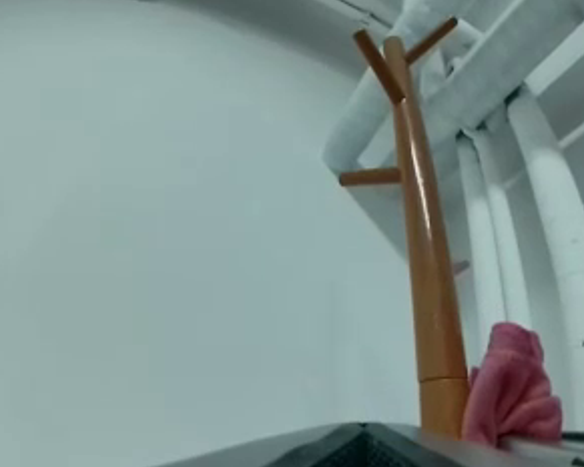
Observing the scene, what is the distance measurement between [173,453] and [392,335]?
0.59 meters

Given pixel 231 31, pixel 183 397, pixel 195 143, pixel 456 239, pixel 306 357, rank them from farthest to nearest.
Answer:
pixel 231 31
pixel 456 239
pixel 195 143
pixel 306 357
pixel 183 397

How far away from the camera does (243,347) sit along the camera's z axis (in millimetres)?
623

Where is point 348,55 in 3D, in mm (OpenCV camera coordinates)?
(269, -984, 1554)

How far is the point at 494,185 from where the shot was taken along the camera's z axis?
2.015 ft

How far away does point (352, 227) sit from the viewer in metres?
0.91

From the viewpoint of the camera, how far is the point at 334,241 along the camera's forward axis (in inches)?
33.68

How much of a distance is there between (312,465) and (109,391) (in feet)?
1.97

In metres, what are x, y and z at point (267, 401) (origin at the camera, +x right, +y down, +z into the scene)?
(-0.061, 0.344, 0.575)

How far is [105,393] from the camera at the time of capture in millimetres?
496

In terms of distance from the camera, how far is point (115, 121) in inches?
32.90

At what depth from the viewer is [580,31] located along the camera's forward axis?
0.52 meters

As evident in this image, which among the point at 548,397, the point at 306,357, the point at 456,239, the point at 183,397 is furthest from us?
the point at 456,239

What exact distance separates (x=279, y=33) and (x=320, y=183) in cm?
97.5

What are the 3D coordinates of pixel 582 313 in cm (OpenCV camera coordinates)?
(41.4, 10.5, 30.0)

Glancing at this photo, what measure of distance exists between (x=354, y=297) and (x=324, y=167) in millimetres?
454

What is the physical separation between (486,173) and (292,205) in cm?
52.7

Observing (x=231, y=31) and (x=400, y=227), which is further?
(x=231, y=31)

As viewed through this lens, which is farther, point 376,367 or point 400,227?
point 400,227

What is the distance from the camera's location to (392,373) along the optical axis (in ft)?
2.27

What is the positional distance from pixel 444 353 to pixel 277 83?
4.043 feet

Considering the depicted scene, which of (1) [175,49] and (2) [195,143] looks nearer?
(2) [195,143]

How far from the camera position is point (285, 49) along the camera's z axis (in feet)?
4.43
